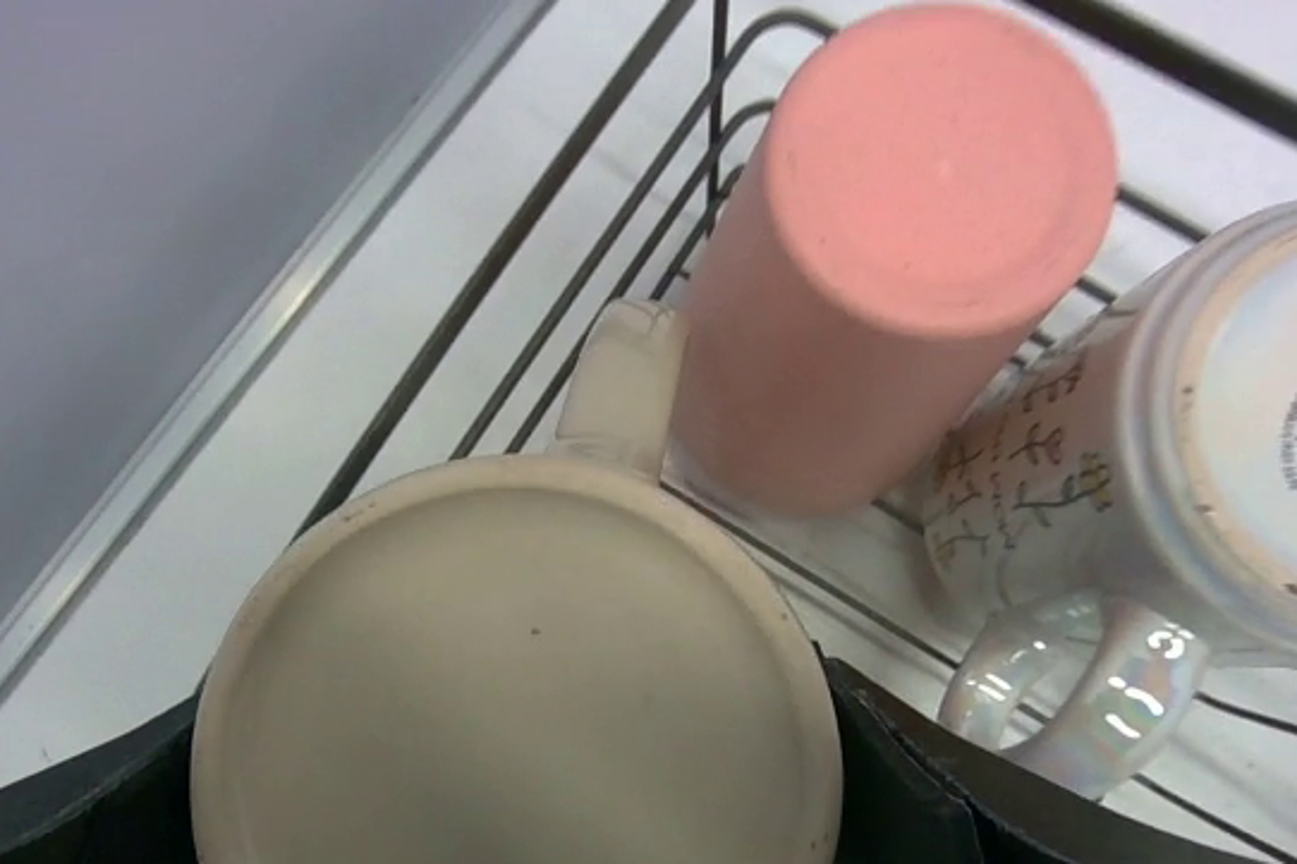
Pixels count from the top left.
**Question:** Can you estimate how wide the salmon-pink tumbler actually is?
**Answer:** around 2.4 inches

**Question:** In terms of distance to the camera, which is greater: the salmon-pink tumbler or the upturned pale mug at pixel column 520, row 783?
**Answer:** the salmon-pink tumbler

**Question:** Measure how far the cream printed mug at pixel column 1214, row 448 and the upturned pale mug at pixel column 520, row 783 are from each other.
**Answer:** around 5.4 inches

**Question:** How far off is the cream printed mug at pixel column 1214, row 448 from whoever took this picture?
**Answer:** around 6.4 inches

